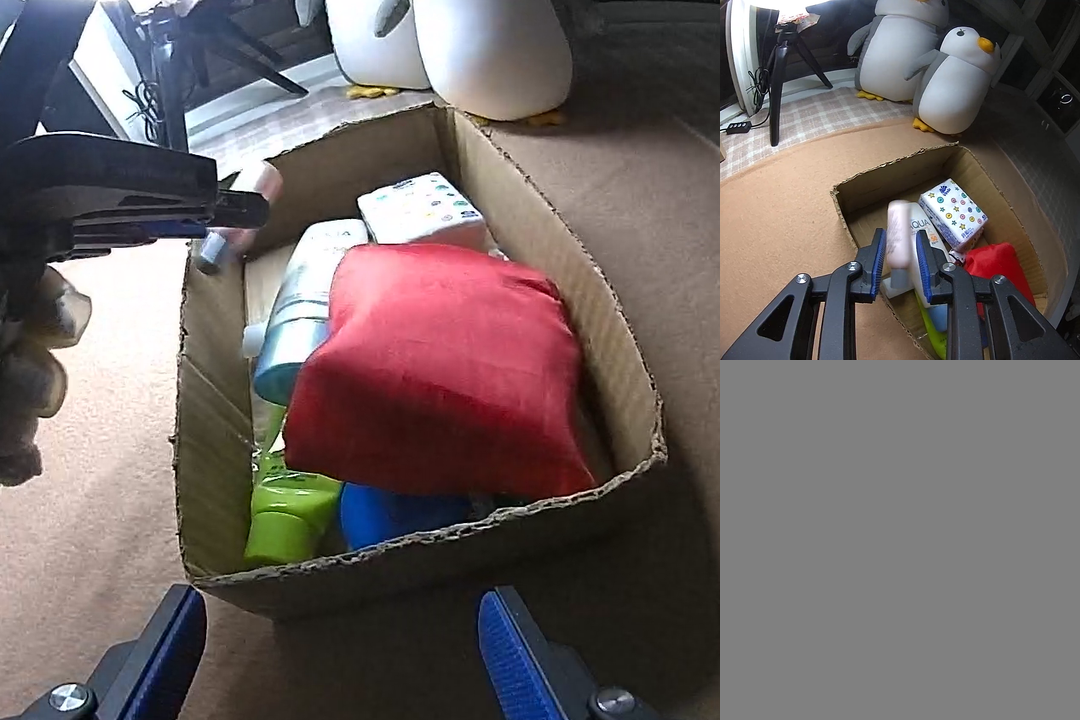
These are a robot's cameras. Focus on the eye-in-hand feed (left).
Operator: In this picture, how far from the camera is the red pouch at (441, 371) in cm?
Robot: 16.7
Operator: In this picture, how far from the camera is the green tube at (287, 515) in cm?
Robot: 19.4
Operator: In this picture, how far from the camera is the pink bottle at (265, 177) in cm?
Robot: 24.1
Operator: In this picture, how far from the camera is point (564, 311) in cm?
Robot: 21.0
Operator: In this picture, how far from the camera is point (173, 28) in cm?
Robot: 41.1
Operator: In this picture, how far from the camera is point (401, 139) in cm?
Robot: 31.6
